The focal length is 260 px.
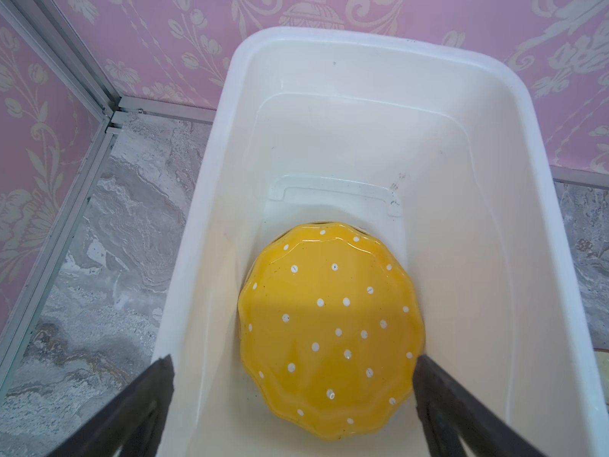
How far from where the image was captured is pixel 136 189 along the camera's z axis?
33.9 centimetres

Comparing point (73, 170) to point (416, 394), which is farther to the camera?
point (73, 170)

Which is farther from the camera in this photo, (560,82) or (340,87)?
(560,82)

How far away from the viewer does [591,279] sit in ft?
1.17

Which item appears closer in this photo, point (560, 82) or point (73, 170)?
point (560, 82)

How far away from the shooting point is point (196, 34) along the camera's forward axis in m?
0.30

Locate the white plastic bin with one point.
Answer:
(464,237)

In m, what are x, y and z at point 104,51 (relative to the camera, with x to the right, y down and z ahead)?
(-0.278, -0.230, 0.339)

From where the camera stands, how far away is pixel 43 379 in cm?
26.6

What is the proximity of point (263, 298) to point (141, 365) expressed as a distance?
0.17 m

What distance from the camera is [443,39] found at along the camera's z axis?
0.28 metres

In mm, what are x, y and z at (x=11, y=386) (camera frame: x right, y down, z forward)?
(-313, 158, 261)

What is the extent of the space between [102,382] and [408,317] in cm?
32.5

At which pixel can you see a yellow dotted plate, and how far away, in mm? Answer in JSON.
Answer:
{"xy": [329, 332], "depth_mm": 232}

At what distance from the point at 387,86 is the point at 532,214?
14.7 cm

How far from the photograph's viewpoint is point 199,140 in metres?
0.37

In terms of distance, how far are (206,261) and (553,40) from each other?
0.38 m

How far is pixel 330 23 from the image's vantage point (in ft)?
0.90

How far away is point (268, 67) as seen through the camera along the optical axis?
8.23 inches
